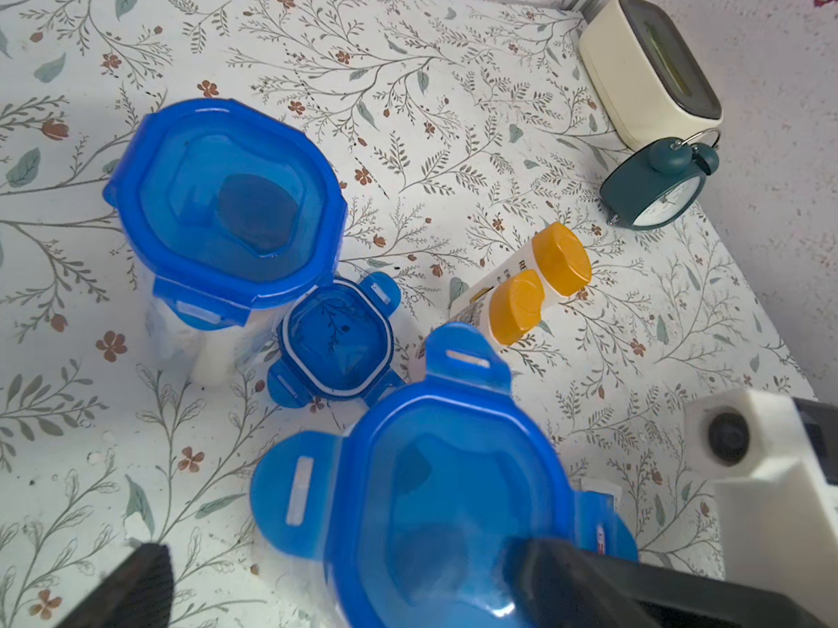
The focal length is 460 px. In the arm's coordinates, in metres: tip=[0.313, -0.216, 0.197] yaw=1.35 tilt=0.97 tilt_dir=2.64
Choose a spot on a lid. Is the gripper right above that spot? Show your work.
Lid: pixel (222, 191)
Spot straight below the gripper: (239, 551)
Offset right in the picture: about -0.038 m
Offset up in the picture: about 0.121 m
Picture right, in the arm's axes = (cos(yaw), sin(yaw)) = (cos(1.35), sin(1.35)) = (0.219, 0.976)
Picture up, in the arm's axes = (-sin(yaw), cos(yaw)) = (-0.976, 0.219)
Move = offset right * picture right + offset up * picture up = -0.038 * (0.219, 0.976) + 0.121 * (-0.976, 0.219) = (-0.126, -0.011) m
Goal = tip + move = (0.313, -0.216) + (-0.126, -0.011) = (0.187, -0.227) m
Length of the move = sqrt((-0.126)^2 + (-0.011)^2) = 0.126 m
Lined up (within 0.02 m)? 0.126 >= 0.02, so no
